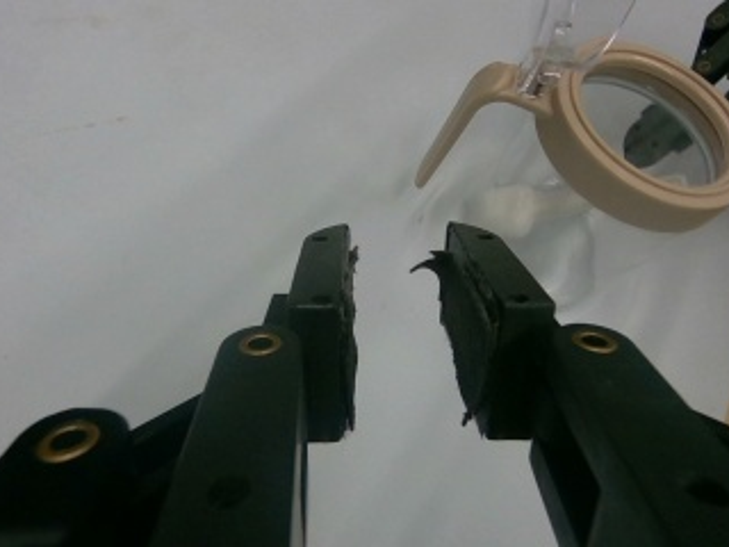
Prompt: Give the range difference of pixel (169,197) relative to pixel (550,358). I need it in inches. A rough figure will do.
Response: 6

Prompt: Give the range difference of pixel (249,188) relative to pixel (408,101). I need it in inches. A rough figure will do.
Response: -2

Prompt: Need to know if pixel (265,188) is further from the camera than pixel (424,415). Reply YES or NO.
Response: YES

